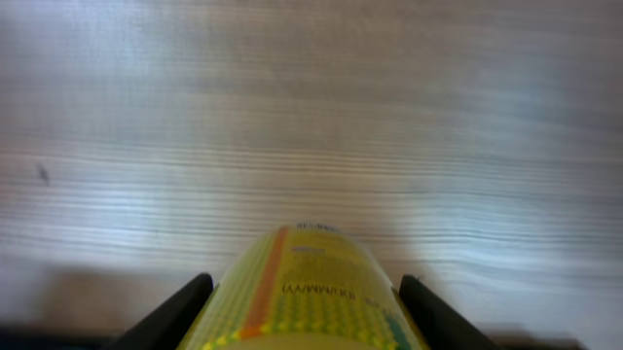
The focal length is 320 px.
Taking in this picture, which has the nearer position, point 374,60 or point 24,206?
point 374,60

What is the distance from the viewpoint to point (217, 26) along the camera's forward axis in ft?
0.82

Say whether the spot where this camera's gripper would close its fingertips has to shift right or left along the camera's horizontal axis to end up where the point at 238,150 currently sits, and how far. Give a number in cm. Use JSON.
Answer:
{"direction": "left", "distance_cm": 6.2}

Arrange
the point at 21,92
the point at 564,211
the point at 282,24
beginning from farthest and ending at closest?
the point at 564,211
the point at 21,92
the point at 282,24

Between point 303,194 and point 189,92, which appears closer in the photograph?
point 189,92

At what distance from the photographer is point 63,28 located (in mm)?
250

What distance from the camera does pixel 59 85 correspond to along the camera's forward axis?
265 mm

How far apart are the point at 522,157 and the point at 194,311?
1.002 feet

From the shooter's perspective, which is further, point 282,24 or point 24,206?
point 24,206

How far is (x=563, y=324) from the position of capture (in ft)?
1.15

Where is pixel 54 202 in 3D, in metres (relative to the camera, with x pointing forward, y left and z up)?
(0.303, 0.247, -0.028)

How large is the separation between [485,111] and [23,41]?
386mm

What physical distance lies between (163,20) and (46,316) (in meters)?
0.35

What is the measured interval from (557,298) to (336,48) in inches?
13.84

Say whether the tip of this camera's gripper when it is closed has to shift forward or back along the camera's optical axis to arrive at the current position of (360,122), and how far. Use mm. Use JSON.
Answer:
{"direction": "forward", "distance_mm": 179}

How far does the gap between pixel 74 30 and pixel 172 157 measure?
125 mm

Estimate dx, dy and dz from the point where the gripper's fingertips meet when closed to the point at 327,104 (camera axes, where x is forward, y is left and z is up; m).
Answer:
(0.173, -0.016, 0.094)

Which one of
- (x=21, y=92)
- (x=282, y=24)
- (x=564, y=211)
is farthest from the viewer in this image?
(x=564, y=211)

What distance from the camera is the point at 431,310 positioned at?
0.07m

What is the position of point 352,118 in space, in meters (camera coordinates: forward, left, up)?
(0.272, -0.038, 0.048)

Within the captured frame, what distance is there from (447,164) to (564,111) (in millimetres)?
105

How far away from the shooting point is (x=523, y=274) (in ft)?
1.07

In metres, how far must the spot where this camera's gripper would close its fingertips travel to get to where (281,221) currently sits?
0.21

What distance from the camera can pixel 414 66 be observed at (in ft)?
0.84

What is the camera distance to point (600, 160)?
28.3 cm

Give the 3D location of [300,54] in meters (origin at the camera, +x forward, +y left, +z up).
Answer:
(0.255, 0.007, 0.096)

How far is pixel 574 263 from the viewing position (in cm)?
32.1
